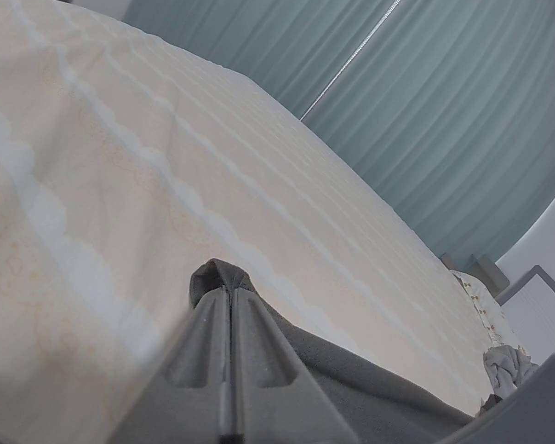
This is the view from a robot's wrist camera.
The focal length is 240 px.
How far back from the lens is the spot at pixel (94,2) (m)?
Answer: 0.864 metres
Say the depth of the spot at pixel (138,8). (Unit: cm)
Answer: 110.3 centimetres
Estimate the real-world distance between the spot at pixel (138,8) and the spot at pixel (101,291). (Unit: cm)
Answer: 211.1 centimetres
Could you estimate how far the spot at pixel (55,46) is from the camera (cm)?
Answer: 10.5 centimetres
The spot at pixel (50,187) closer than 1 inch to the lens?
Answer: no
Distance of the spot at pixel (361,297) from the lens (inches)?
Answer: 8.1 inches
